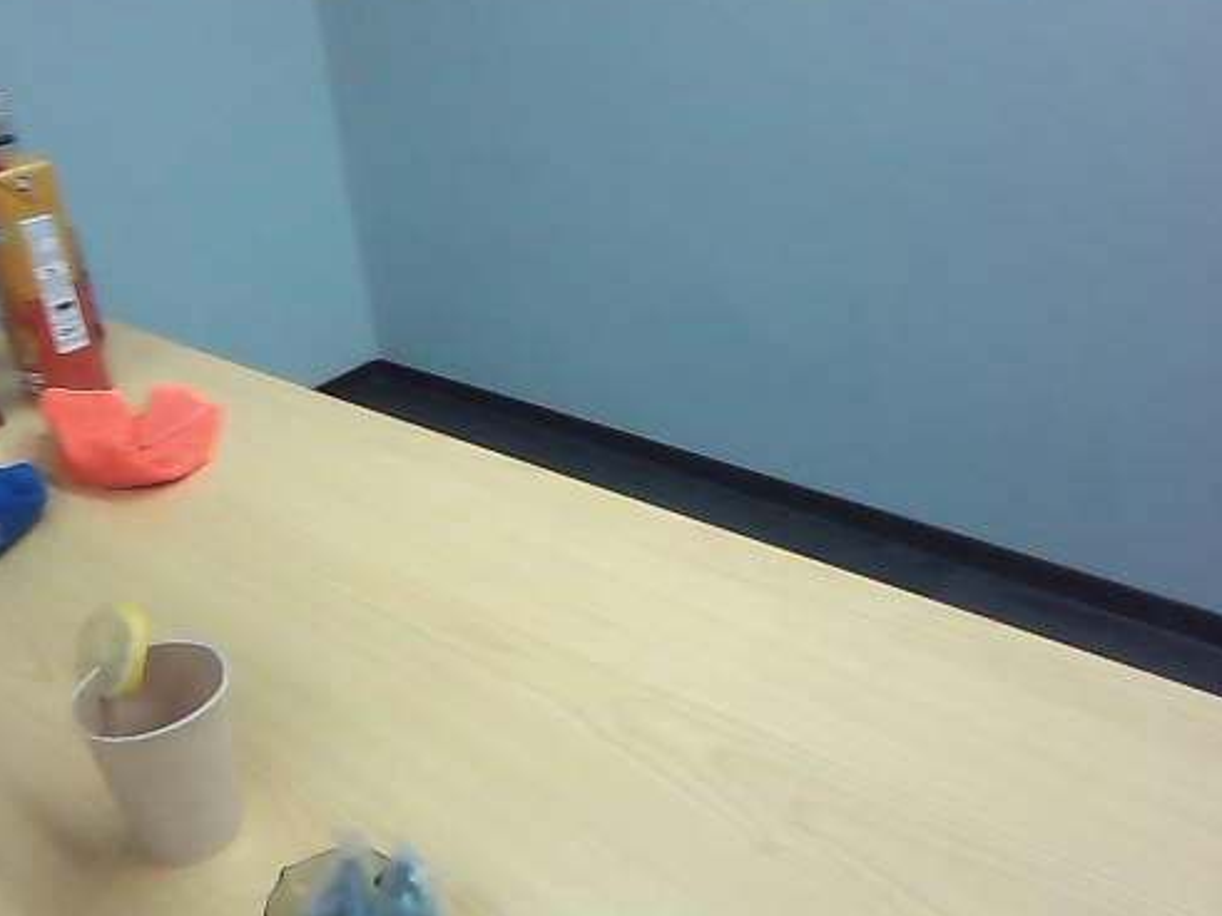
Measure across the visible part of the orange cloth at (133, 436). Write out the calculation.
Actual span: about 13.4 cm
Opposite edges: (56, 438), (218, 435)
Apparent span = sqrt((218 - 56)^2 + (438 - 435)^2) = 162 px
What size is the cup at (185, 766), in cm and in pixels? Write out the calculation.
Actual span: about 9.3 cm
Opposite edges: (144, 678), (222, 845)
Apparent span = sqrt((222 - 144)^2 + (845 - 678)^2) = 184 px
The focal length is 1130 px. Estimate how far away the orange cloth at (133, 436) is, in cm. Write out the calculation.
Distance from the camera = focal length * actual span / apparent span = 1130 * 13.4 / 162 = 93.5 cm
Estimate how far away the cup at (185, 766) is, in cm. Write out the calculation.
Distance from the camera = focal length * actual span / apparent span = 1130 * 9.3 / 184 = 57.1 cm
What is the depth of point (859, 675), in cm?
65.0
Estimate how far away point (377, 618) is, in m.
0.745
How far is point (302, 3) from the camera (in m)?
2.519
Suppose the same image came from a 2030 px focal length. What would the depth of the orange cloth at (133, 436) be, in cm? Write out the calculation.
Distance from the camera = focal length * actual span / apparent span = 2030 * 13.4 / 162 = 167.9 cm
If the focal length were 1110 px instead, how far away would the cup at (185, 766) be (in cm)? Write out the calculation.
Distance from the camera = focal length * actual span / apparent span = 1110 * 9.3 / 184 = 56.1 cm
